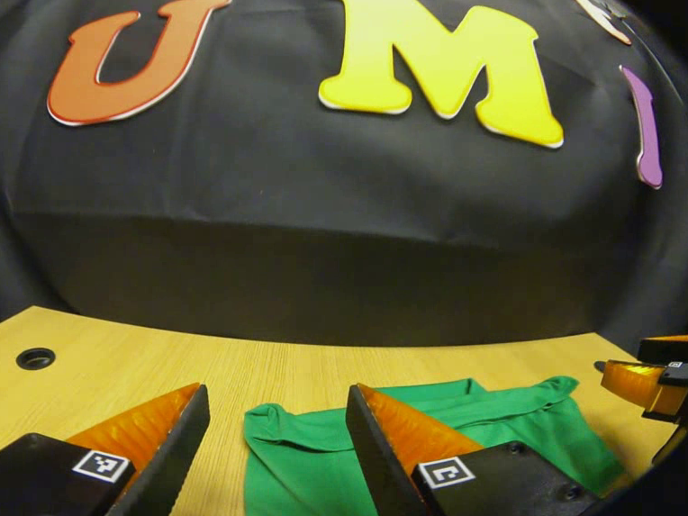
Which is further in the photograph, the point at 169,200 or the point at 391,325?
the point at 391,325

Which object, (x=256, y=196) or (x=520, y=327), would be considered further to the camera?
(x=520, y=327)

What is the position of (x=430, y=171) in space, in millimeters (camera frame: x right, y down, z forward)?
(92, -102, 281)

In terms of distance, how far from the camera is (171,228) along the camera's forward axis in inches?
10.10

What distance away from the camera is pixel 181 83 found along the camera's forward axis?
223 millimetres

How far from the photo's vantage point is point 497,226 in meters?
0.31

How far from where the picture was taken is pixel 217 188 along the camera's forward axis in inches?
9.92

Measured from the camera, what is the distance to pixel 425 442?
84 mm

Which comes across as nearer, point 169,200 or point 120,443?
point 120,443

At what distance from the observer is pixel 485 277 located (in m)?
0.33

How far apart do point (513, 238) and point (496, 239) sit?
0.03 meters

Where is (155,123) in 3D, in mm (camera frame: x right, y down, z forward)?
(-187, -169, 226)

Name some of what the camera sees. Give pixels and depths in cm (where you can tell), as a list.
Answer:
- black cloth wall (296, 189): 26.4 cm
- green shirt (305, 495)

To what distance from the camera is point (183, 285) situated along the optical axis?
0.28 m

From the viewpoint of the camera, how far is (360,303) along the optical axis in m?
0.32

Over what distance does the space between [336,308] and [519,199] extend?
272 millimetres

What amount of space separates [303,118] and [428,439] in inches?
11.61

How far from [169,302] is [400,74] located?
400mm
